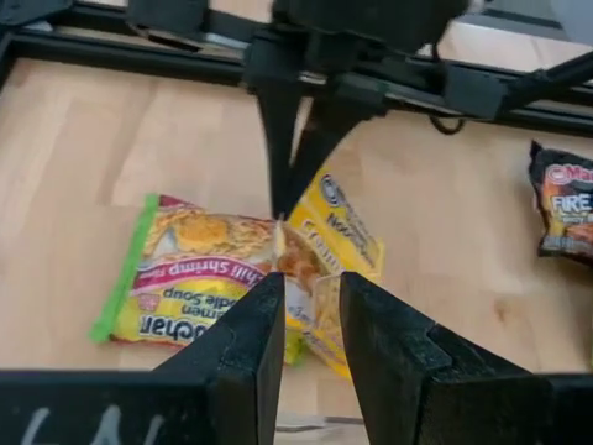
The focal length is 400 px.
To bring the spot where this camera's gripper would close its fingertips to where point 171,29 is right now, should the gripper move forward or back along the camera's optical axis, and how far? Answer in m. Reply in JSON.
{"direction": "forward", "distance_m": 0.062}

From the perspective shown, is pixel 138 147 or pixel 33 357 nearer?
pixel 33 357

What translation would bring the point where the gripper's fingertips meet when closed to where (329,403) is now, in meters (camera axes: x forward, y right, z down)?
(0.173, 0.017, 0.108)

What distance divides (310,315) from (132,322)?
11.9 cm

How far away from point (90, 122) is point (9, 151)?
0.070 metres

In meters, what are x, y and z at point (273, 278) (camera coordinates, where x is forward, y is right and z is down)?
(0.100, -0.006, 0.014)

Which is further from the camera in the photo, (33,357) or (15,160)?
(15,160)

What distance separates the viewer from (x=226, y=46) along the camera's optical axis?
0.194 metres

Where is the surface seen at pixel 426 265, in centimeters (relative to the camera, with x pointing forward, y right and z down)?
(35.3, 11.3, 3.7)

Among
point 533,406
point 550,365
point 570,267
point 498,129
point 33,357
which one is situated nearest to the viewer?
point 533,406

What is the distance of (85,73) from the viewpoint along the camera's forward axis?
1.256 ft

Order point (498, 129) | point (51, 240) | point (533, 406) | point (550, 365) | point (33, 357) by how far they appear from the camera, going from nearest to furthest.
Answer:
1. point (533, 406)
2. point (33, 357)
3. point (51, 240)
4. point (550, 365)
5. point (498, 129)

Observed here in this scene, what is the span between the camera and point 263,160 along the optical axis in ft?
1.229

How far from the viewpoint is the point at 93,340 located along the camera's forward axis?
0.854 ft

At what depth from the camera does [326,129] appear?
0.670ft

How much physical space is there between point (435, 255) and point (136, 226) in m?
0.255

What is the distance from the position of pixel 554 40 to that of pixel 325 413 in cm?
57.7

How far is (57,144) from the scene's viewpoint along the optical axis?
339 mm

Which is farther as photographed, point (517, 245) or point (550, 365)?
point (517, 245)

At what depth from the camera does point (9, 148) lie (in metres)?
0.328

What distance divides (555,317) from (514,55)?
34.6cm

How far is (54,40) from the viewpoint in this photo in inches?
14.78

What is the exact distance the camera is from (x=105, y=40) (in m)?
0.383

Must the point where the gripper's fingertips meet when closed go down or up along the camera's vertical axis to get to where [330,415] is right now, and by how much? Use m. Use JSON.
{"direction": "down", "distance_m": 0.115}

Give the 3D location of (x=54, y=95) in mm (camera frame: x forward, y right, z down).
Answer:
(363, -226, -118)

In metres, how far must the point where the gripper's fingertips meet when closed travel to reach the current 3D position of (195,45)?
0.152

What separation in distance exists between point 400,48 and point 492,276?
268 mm
